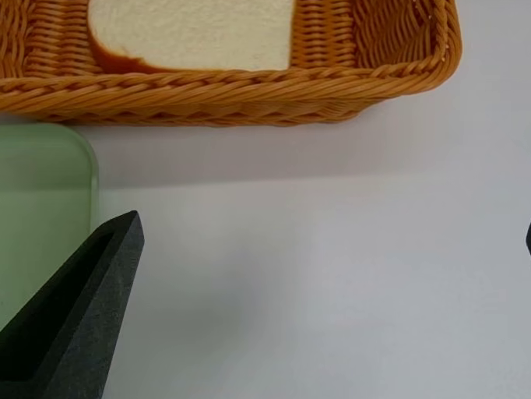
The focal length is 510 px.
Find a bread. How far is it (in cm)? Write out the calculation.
Location: (195, 15)
Edge pixels: (88, 17), (292, 17)
Size in pixels = 292 - 88 = 204 px
True size ≈ 12.9 cm
Distance from the camera = focal length × true size / size in pixels = 510 × 12.9 / 204 = 32.2 cm
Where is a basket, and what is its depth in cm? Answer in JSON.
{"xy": [161, 90], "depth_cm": 24.8}
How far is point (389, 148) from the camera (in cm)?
35.0
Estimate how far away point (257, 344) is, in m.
0.300
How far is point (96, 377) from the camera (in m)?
0.088
